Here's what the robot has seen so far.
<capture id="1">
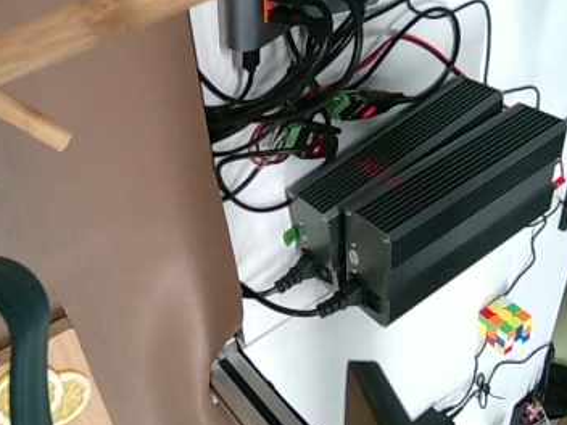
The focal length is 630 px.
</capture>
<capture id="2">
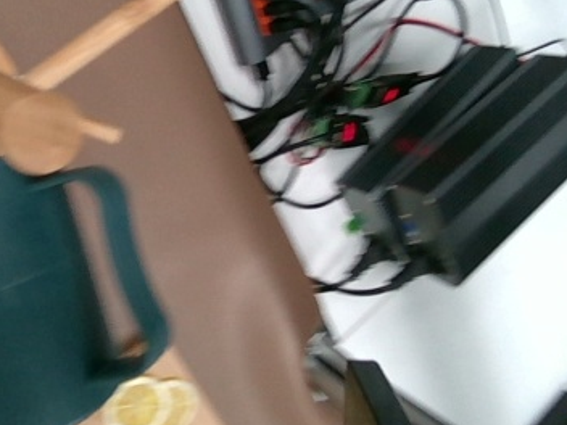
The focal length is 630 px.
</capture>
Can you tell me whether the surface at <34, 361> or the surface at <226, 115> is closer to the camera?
surface at <34, 361>

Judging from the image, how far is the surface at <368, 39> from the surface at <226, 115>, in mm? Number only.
183

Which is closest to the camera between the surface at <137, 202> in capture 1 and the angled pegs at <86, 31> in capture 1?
angled pegs at <86, 31> in capture 1

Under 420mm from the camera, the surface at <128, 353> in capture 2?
Yep

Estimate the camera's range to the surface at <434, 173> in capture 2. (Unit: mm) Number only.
600

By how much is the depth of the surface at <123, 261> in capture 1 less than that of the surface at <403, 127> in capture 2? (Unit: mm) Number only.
171

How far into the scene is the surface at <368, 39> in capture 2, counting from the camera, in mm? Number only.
635

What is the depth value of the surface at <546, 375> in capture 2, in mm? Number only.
1053

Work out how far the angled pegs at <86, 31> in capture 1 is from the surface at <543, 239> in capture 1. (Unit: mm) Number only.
1043

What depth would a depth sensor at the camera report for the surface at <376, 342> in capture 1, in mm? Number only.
884

